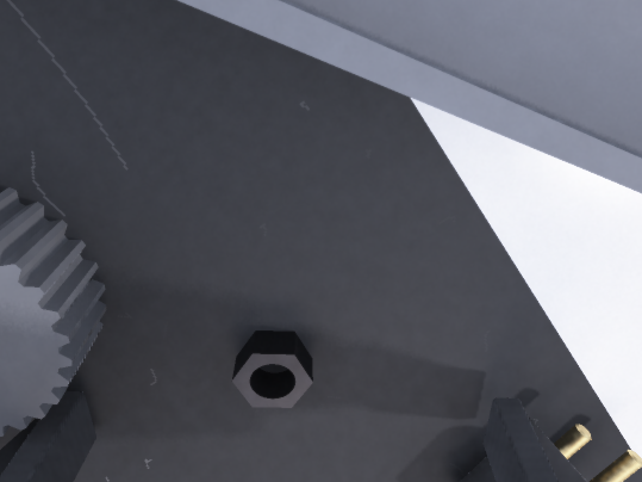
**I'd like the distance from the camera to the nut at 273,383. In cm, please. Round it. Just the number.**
12

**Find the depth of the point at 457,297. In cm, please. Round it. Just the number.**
11

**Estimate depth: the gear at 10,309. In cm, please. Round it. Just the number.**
9

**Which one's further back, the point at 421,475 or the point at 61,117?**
point at 421,475

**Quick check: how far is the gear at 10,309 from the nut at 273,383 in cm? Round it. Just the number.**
6

